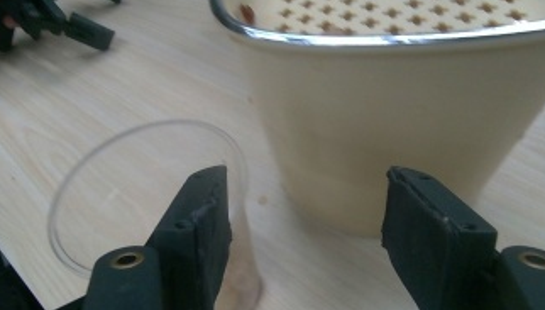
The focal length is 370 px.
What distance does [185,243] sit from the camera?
0.230ft

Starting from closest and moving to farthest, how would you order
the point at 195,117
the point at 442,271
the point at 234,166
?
1. the point at 442,271
2. the point at 234,166
3. the point at 195,117

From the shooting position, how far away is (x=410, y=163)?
0.154 metres

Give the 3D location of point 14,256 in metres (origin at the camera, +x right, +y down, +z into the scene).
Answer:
(-0.169, 0.066, 0.237)

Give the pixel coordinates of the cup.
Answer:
(148, 219)

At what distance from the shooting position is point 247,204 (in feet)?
0.761

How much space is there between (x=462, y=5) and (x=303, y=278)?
0.149 meters

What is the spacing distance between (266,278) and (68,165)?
0.600ft

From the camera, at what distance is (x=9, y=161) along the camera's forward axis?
0.294 meters

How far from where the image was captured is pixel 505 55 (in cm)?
10.9

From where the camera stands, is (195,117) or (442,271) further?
(195,117)

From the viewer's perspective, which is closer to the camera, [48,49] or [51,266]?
[51,266]

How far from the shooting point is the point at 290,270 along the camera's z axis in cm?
20.2

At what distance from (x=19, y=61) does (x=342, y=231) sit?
378mm

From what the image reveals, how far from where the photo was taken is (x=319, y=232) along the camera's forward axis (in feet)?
0.698

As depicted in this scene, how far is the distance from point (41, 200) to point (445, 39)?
0.275 m

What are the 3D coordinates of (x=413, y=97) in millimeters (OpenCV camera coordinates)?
(48, -19, 124)

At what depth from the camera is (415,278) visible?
0.084 meters
